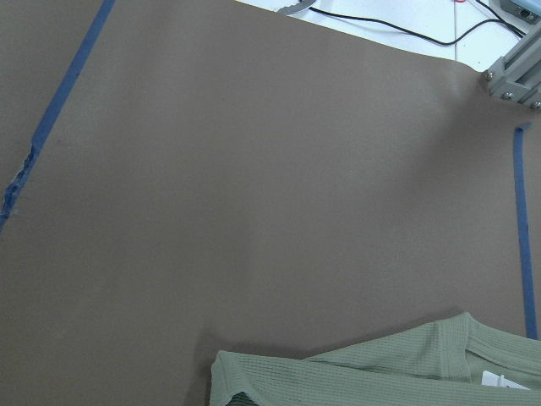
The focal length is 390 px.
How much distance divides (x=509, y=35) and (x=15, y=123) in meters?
0.67

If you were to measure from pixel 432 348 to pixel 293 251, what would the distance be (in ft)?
0.40

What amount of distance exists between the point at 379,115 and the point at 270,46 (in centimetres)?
11.9

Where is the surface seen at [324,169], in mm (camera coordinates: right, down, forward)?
(44, -30, 325)

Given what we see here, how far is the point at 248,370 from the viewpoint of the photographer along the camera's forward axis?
10.10 inches

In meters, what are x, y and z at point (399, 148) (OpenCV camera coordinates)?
(0.114, -0.050, 0.348)

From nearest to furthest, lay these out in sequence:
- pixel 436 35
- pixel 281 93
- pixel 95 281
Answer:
pixel 95 281
pixel 281 93
pixel 436 35

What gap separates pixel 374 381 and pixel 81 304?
0.656 feet

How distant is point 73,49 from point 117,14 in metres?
0.05

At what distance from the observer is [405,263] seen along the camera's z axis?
0.31 meters

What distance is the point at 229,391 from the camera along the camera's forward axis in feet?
0.82

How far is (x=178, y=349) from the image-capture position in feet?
0.83

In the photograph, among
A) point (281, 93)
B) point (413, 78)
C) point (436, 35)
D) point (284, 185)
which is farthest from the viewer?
point (436, 35)

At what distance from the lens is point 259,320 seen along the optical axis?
27.0cm

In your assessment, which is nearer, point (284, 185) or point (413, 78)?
point (284, 185)

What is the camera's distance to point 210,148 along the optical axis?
31.3cm

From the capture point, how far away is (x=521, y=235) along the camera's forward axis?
0.34 m

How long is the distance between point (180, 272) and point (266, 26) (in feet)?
0.81

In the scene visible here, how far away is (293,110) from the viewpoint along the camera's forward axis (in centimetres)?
34.2

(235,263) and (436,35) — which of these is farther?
(436,35)

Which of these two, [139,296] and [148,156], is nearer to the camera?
[139,296]

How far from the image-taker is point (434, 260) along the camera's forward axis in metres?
0.31

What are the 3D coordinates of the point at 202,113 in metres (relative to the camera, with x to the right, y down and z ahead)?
(-0.056, -0.075, 0.324)
